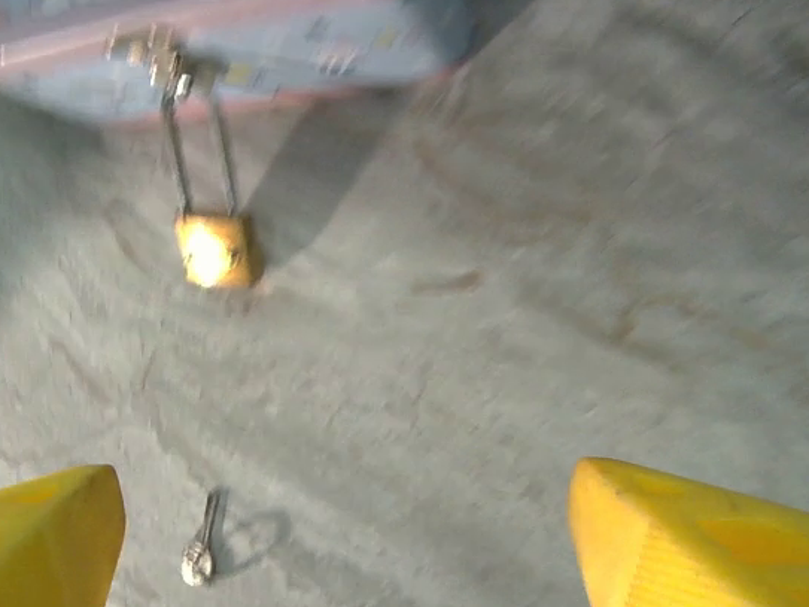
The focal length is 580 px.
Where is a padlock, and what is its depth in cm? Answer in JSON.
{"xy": [221, 251], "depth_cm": 20.6}
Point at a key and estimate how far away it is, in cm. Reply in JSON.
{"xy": [197, 554], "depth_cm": 21.6}
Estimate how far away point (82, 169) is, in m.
0.259
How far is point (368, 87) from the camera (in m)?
0.207
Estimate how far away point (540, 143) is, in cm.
18.1
